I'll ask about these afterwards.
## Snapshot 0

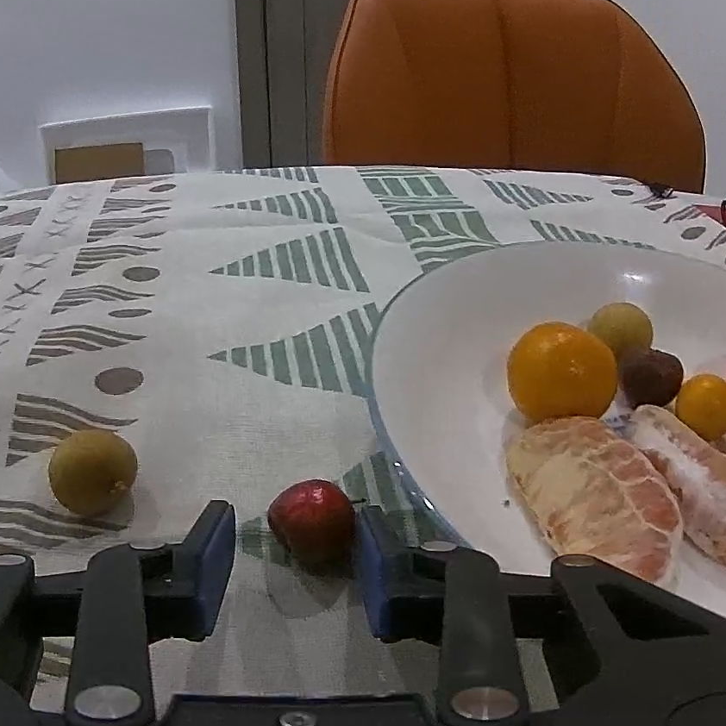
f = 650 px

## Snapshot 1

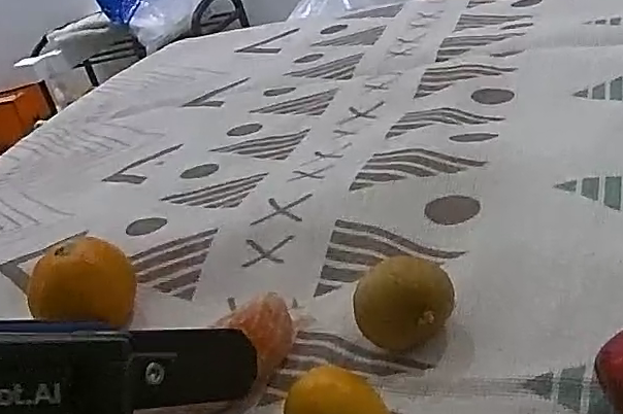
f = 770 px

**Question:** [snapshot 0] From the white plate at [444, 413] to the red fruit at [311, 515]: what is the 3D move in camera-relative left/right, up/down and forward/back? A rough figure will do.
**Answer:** left 42 millimeters, down 24 millimeters, back 31 millimeters

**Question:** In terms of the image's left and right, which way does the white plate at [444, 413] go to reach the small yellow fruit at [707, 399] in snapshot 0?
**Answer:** right

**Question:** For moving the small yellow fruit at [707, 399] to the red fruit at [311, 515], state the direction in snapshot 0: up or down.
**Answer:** down

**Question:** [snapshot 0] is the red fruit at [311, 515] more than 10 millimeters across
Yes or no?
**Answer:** yes

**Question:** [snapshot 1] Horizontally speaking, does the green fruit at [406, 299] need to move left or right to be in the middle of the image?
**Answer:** left

